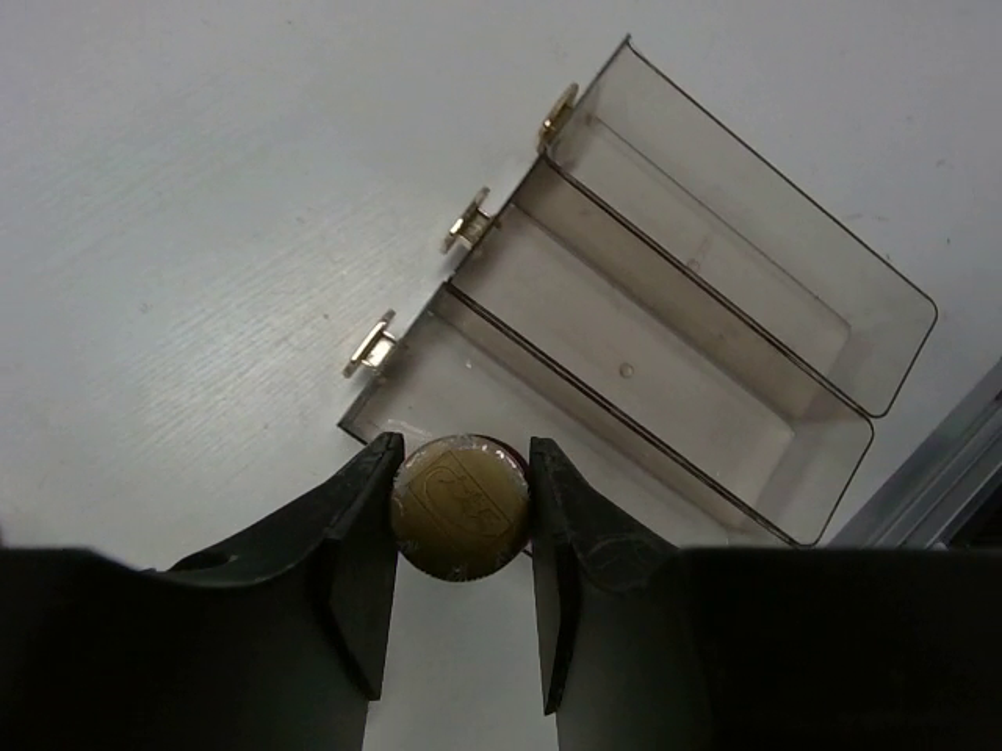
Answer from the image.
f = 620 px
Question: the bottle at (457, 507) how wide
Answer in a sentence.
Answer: I'd say 27 millimetres.

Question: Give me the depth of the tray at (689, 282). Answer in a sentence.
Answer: Its depth is about 370 millimetres.

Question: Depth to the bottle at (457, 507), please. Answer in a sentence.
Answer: It's 118 millimetres away.

